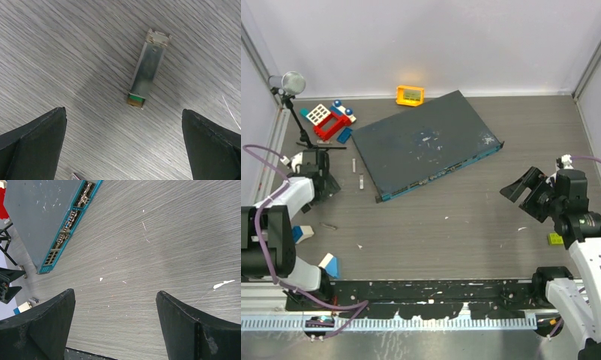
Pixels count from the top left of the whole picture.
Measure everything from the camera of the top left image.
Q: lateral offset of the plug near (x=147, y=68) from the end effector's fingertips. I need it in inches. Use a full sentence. I need to move sideways to line up with the plug near (x=147, y=68), and the move is 0.6 in right.
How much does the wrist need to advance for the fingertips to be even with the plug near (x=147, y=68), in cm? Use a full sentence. Only counting the approach direction, the plug near (x=147, y=68) is forward of the fingertip plane by 1.8 cm.
